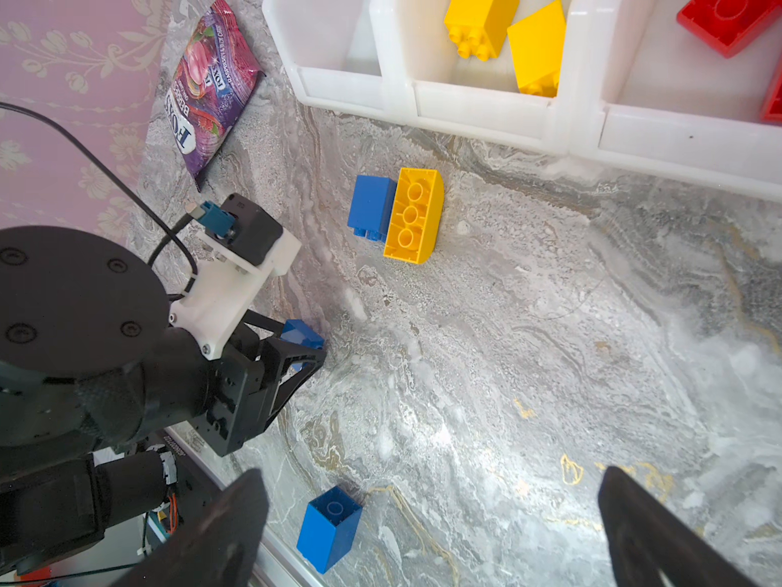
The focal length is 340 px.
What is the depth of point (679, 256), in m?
0.19
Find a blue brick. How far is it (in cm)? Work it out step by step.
Location: (331, 520)
Opposite edges: (307, 506), (350, 549)
Apparent size = √((350 - 307)² + (549 - 506)²) = 61 px
Real size ≈ 5.1 cm
Distance from the camera = focal length × real size / apparent size = 340 × 5.1 / 61 = 28.4 cm
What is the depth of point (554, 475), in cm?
21.6
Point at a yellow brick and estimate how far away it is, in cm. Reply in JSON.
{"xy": [478, 19], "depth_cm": 21.9}
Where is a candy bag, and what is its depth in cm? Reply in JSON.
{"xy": [207, 97], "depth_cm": 37.6}
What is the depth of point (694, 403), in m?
0.18
